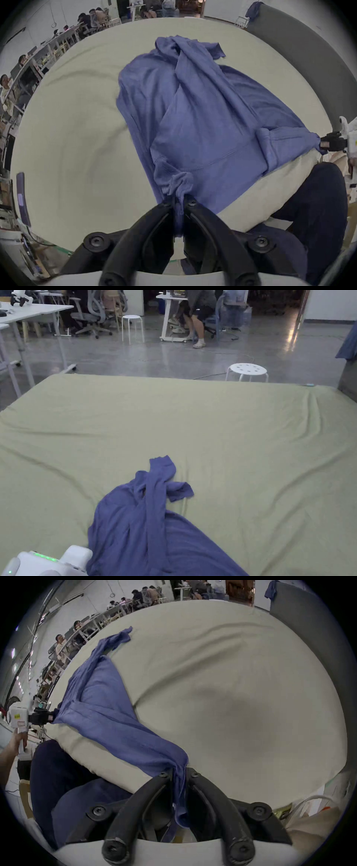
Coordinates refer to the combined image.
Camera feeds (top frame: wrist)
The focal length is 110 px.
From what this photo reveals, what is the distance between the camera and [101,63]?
0.237 m

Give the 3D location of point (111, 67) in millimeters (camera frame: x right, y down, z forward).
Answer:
(-180, -203, 225)

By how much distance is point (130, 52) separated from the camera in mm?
258

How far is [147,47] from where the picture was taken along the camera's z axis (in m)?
0.271

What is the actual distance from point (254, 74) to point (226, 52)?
12.8cm

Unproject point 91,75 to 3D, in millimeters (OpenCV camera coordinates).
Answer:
(-241, -188, 215)

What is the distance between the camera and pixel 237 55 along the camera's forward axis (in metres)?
0.300

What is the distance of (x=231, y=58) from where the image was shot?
277 mm

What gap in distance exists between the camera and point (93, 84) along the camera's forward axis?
0.202 meters

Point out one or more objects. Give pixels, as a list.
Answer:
- shirt [193,120]

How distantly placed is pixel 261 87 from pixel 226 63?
123 millimetres

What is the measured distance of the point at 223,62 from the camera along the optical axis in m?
0.257

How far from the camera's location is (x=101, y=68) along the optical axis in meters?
0.226
